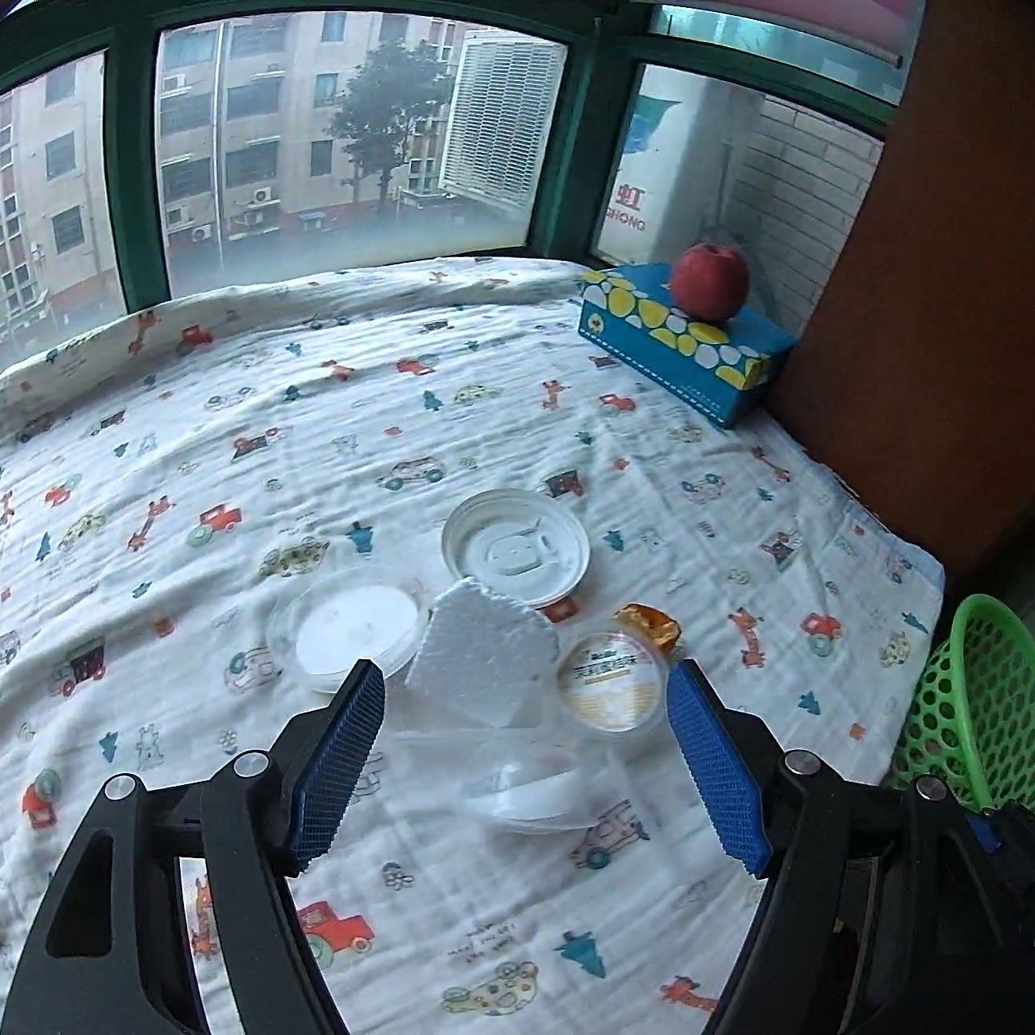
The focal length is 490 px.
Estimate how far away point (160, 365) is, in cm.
40.5
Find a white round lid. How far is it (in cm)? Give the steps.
Pixel: (517, 551)
Endpoints: (451, 514), (586, 573)
Apparent size = sqrt((586 - 451)^2 + (573 - 514)^2) = 147 px
Physical size: about 9.8 cm
Distance from the camera = focal length * physical size / apparent size = 490 * 9.8 / 147 = 32.7 cm
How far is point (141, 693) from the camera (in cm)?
22.0
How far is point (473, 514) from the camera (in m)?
0.337
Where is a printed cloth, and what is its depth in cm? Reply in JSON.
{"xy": [123, 447], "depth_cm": 33.6}
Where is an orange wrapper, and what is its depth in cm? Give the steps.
Pixel: (651, 624)
Endpoints: (624, 605), (677, 643)
Apparent size = sqrt((677 - 624)^2 + (643 - 605)^2) = 65 px
Physical size: about 3.8 cm
Distance from the camera = focal length * physical size / apparent size = 490 * 3.8 / 65 = 28.6 cm
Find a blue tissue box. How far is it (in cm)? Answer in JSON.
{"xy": [682, 341], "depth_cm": 45.0}
